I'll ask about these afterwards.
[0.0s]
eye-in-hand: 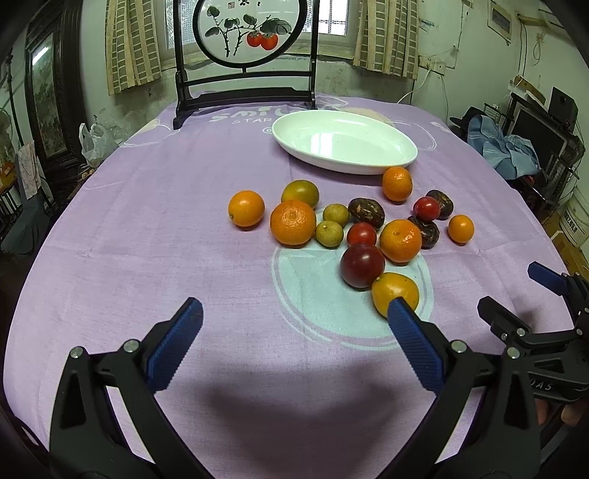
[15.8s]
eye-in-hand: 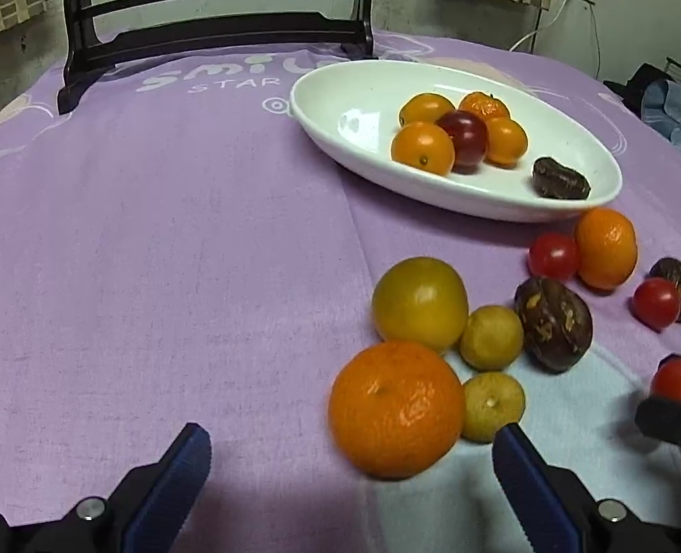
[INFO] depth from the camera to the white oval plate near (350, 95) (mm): 322
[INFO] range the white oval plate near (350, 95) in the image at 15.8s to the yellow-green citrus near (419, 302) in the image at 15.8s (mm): 243
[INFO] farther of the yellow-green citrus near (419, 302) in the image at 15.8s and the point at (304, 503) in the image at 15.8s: yellow-green citrus near (419, 302) in the image at 15.8s
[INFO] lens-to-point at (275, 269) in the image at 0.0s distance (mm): 202
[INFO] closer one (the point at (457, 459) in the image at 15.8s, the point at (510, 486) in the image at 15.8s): point at (510, 486) in the image at 15.8s
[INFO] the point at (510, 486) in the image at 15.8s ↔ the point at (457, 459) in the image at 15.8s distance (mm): 38
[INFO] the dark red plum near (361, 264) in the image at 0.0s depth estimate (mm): 173
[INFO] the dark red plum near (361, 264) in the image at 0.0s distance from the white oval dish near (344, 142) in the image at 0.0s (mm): 288
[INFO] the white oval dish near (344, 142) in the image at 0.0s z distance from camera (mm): 384
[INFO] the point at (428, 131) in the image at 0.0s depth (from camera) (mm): 460
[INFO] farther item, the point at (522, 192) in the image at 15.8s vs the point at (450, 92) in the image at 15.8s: point at (450, 92) in the image at 15.8s
